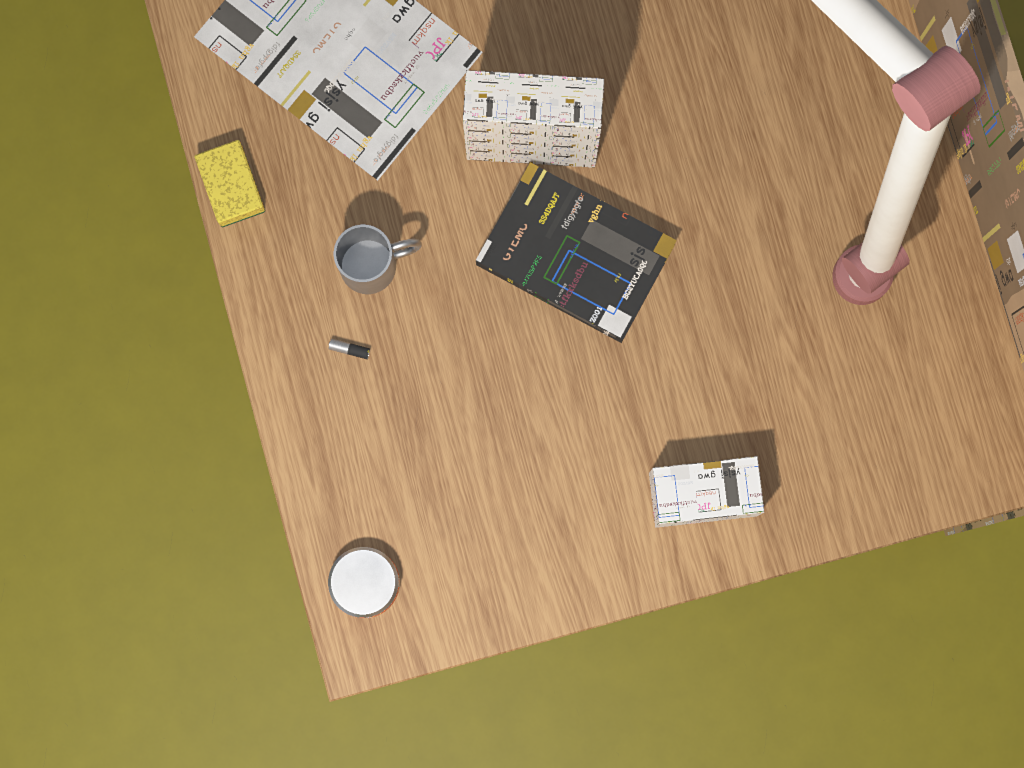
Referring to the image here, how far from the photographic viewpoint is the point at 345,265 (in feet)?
8.54

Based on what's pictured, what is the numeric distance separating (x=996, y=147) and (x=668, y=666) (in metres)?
1.13

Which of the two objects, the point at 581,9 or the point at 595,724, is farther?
the point at 595,724

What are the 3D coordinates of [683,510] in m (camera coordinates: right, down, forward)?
(0.203, 0.150, 2.487)

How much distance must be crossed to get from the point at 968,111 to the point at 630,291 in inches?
18.04

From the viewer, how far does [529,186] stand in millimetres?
2586

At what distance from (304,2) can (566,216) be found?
0.43 m

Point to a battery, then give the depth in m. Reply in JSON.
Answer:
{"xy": [349, 349], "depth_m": 2.579}

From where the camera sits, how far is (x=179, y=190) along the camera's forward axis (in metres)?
3.36

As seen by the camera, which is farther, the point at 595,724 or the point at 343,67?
the point at 595,724

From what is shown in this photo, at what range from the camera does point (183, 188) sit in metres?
3.36

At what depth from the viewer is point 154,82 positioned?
3379mm

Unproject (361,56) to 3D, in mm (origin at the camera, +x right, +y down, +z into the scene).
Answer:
(-189, -411, 2639)

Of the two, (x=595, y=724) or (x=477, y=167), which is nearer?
(x=477, y=167)

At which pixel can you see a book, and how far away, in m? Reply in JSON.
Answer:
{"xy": [575, 252], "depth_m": 2.576}

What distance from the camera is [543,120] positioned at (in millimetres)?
2422

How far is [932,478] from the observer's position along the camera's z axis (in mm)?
2571

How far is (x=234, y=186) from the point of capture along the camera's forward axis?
258.5 centimetres

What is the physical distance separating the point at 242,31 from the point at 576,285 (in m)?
0.53
